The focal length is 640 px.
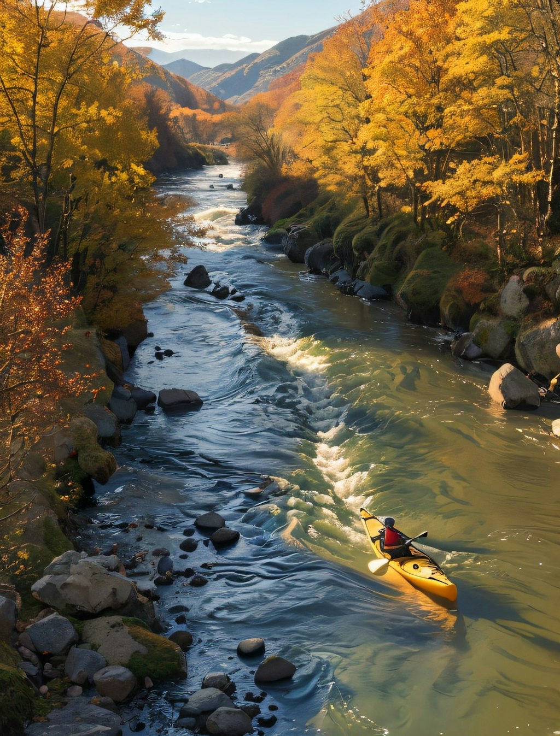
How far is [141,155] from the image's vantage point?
23.6 meters

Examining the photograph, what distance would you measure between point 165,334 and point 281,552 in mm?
15248

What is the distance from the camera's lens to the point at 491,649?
348 inches

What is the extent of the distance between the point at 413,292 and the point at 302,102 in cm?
1772

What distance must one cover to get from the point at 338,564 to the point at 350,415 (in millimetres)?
6484

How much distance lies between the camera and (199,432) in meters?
16.6

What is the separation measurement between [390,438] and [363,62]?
2562cm

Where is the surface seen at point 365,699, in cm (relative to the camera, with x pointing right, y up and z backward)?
(108, -419, -805)

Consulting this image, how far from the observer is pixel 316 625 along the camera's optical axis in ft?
31.1

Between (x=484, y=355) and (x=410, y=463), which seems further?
(x=484, y=355)

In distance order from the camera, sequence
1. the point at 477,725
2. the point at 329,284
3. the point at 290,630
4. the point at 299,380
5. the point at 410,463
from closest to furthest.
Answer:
the point at 477,725, the point at 290,630, the point at 410,463, the point at 299,380, the point at 329,284

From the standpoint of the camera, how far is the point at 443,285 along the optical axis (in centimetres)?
2388

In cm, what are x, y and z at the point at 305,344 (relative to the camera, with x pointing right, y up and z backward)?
(93, 84, -2267)

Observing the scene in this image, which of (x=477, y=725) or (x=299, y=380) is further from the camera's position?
(x=299, y=380)

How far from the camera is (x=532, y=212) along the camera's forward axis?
859 inches

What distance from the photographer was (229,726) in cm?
738

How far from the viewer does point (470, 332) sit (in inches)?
843

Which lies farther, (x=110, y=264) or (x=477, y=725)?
(x=110, y=264)

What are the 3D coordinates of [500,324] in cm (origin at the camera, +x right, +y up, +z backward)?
(700, 139, -2020)

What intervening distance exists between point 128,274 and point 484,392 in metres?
12.0

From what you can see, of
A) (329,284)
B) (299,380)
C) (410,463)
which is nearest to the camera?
(410,463)

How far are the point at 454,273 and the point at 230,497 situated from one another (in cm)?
1433

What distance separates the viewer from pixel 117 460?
14.9m
